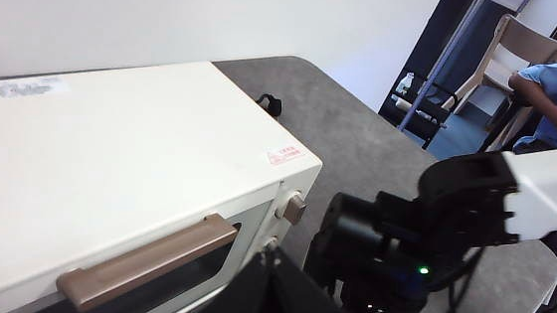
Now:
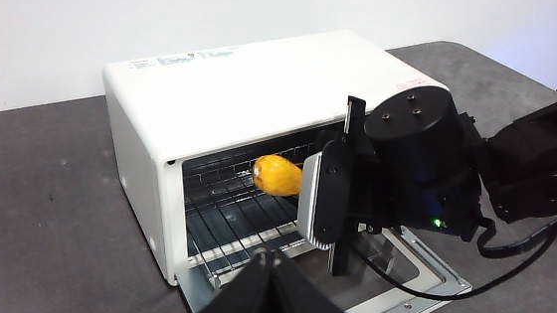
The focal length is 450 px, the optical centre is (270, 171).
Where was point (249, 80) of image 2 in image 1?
[75, 143]
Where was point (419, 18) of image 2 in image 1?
[273, 31]
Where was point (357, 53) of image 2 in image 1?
[221, 100]
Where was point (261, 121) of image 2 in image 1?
[92, 225]
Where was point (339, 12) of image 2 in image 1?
[191, 15]
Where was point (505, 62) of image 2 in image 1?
[344, 80]
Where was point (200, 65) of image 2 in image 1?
out of view
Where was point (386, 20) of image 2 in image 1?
[240, 29]
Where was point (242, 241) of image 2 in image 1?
out of view
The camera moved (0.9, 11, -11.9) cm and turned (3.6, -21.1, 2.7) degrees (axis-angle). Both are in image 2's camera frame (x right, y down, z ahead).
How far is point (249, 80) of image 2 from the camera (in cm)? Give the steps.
Same point in image 1: (75, 143)
Lens distortion: small
Corrected for the turn = (75, 143) rotated by (-3.6, 21.1, -2.7) degrees = (251, 177)
Disparity in y = 177 - 80 = 97 px
Pixels from centre = 177 - 171 = 6 px
Depth = (focal length × move down - pixels from centre × move ahead) / disparity = (450 × 11 - 6 × (-11.9)) / 97 = (4950 - (-71.4)) / 97 = 5021.4 / 97 = 51.8 cm
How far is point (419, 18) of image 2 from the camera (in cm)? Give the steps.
Same point in image 1: (273, 31)
Lens distortion: small
Corrected for the turn = (273, 31) rotated by (-3.6, 21.1, -2.7) degrees = (439, 49)
Disparity in y = 49 - 18 = 31 px
Pixels from centre = 49 - 171 = -122 px
Depth = (focal length × move down - pixels from centre × move ahead) / disparity = (450 × 11 - (-122) × (-11.9)) / 31 = (4950 - 1451.8) / 31 = 3498.2 / 31 = 112.8 cm
